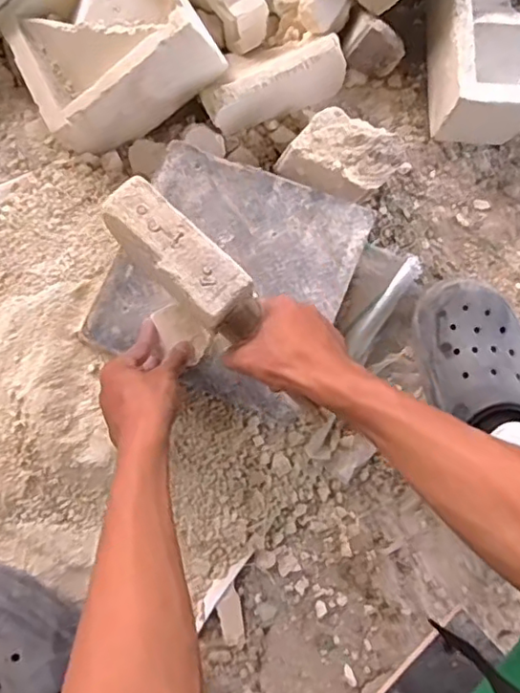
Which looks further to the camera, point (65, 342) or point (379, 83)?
point (379, 83)

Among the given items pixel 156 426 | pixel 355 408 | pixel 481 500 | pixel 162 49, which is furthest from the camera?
pixel 162 49

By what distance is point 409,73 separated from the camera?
0.73 m

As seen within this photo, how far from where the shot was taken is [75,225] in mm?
659

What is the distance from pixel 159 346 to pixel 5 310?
17.0cm

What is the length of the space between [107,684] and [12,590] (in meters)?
0.29

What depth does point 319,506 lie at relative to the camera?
26.08 inches

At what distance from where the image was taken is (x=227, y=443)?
0.63 metres

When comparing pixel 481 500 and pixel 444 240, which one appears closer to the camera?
pixel 481 500

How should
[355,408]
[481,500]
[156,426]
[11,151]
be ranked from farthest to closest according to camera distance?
[11,151] > [156,426] > [355,408] > [481,500]

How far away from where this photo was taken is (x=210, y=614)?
2.074ft

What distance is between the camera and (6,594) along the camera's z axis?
546mm

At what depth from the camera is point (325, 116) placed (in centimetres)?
63.3

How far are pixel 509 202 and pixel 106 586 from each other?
61.7cm

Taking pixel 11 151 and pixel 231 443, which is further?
pixel 11 151

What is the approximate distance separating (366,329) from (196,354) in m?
0.19

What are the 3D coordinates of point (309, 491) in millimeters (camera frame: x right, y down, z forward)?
(55, 159, 661)

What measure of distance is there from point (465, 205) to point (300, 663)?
552 mm

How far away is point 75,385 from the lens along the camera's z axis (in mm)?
606

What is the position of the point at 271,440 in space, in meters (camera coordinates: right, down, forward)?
(0.013, 0.100, 0.639)

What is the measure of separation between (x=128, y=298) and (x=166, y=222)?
16.0cm

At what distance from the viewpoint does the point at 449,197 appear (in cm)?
71.3

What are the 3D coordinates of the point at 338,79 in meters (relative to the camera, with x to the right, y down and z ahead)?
(0.096, -0.326, 0.693)
